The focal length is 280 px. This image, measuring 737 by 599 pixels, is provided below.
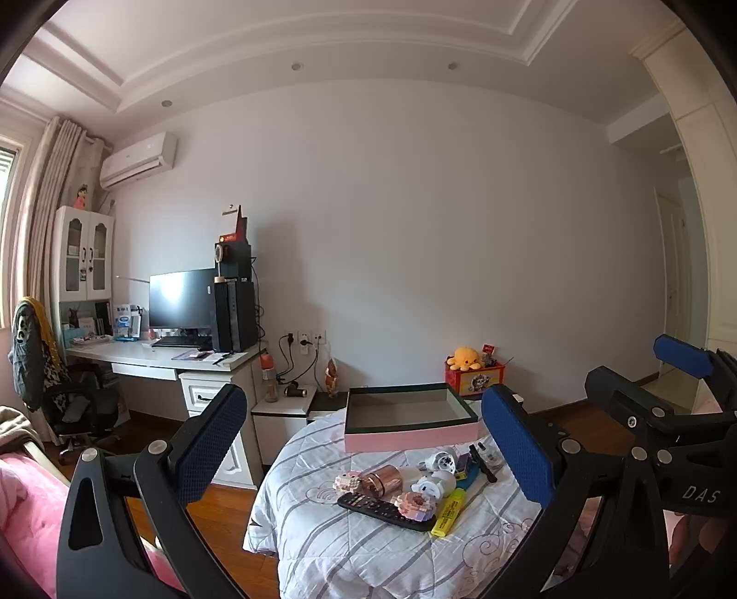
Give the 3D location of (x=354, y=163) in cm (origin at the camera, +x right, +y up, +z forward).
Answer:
(-3.8, 87.3, 163.4)

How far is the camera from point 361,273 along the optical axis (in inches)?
64.92

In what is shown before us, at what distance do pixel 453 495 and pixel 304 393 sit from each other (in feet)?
4.106

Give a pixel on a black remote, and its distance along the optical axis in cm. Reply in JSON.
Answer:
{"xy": [383, 509], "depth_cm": 32.7}

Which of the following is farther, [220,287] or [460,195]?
[460,195]

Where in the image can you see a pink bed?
[28,507]

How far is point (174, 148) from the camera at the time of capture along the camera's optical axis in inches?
63.02

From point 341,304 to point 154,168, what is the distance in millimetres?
1774

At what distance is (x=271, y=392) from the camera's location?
55.17 inches

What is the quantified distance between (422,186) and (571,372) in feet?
5.762

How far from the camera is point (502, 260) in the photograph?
5.429ft

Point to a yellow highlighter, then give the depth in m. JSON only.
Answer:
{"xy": [449, 512], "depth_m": 0.305}

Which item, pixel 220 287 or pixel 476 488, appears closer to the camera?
pixel 476 488

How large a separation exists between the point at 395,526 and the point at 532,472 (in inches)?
13.49

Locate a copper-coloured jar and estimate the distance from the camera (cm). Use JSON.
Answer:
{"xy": [383, 479], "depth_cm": 37.4}

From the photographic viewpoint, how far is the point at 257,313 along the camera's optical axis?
1.647m

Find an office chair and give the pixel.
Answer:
(69, 396)

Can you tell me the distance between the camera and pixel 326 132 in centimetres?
162.5

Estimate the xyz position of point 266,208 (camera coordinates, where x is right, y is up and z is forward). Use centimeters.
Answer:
(-58.7, 58.9, 163.8)

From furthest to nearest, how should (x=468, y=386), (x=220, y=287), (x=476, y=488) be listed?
(x=468, y=386) → (x=220, y=287) → (x=476, y=488)

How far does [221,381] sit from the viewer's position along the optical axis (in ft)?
3.684

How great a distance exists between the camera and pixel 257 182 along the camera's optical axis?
5.360 feet

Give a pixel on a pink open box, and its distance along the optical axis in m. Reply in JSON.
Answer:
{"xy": [410, 417], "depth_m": 0.653}
